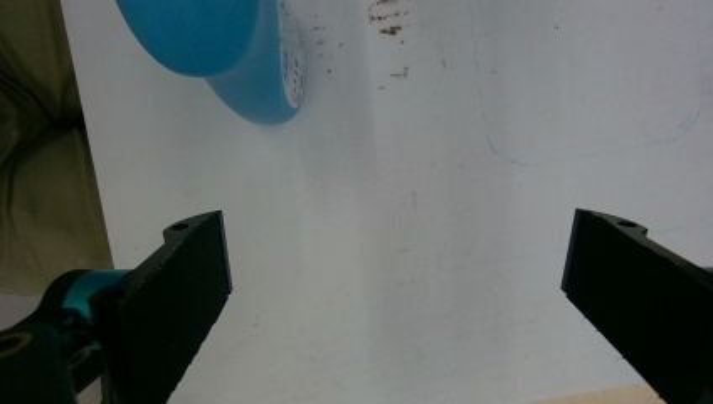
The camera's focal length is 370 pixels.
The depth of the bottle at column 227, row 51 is 13.2 cm.
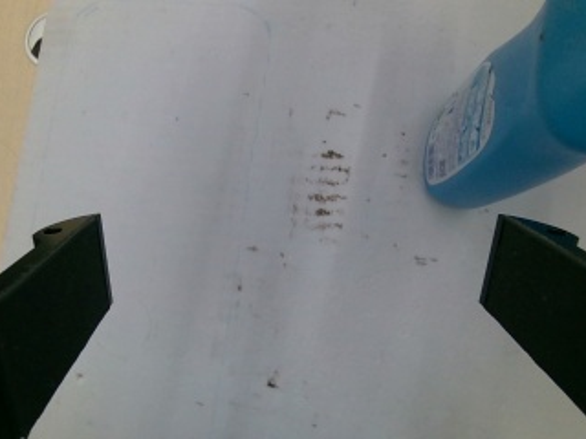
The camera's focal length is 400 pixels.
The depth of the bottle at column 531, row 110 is 16.3 cm.
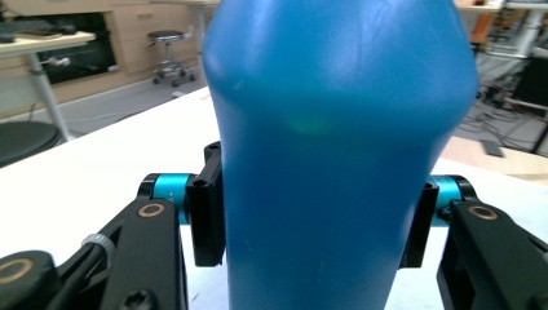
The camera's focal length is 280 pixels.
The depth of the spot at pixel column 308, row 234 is 6.0 cm.
